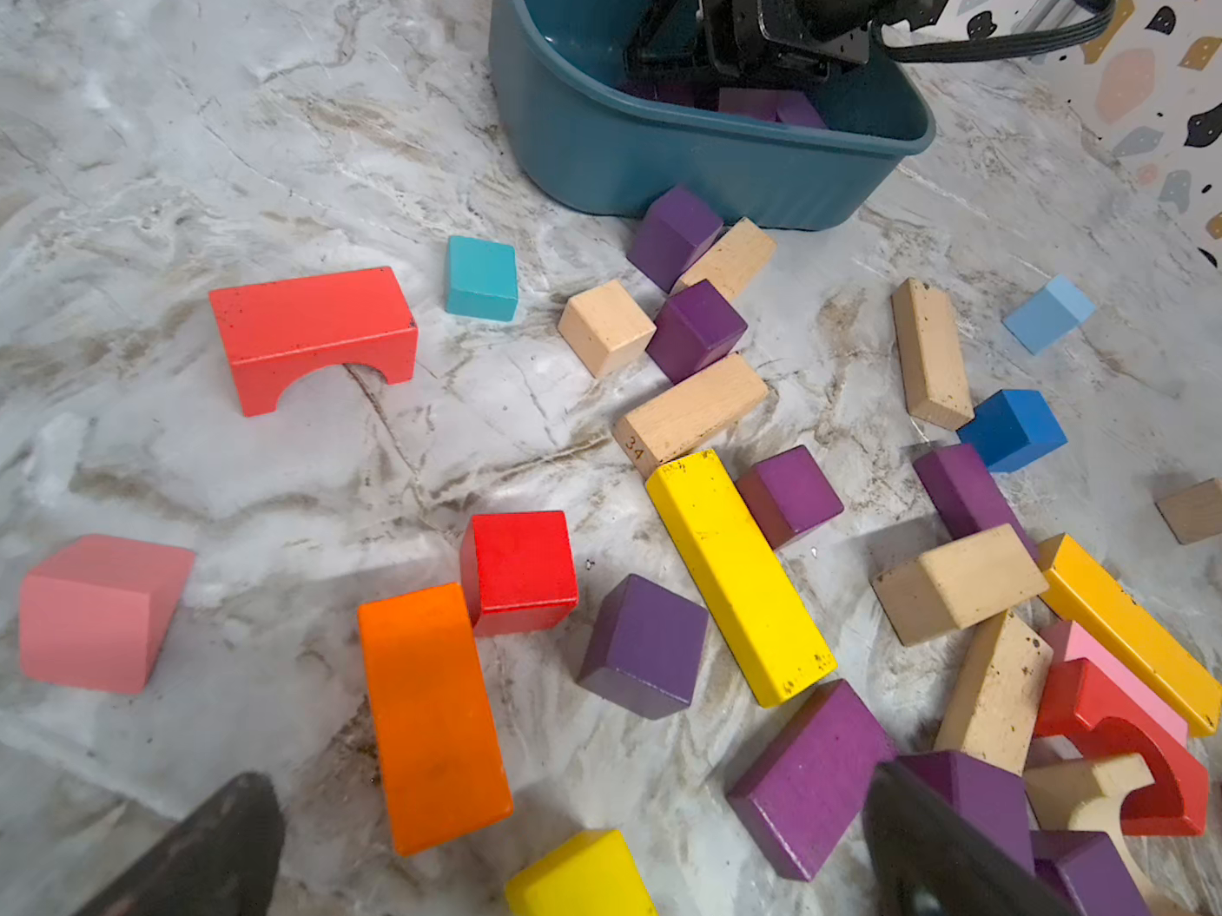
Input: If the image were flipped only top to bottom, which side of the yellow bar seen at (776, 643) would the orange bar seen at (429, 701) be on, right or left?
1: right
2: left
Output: 2: left
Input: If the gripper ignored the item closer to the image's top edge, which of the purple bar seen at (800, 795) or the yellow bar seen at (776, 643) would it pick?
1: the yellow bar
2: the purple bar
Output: 2: the purple bar
